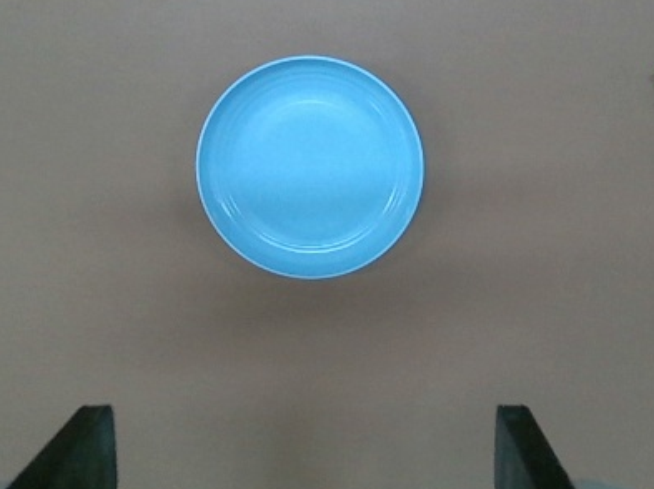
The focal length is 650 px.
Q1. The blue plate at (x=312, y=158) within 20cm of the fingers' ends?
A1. No

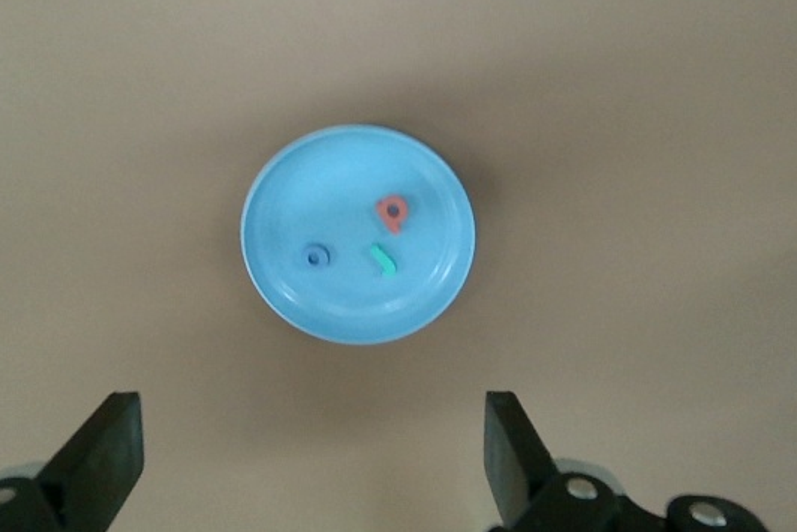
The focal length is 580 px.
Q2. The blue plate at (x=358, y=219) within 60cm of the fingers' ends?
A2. Yes

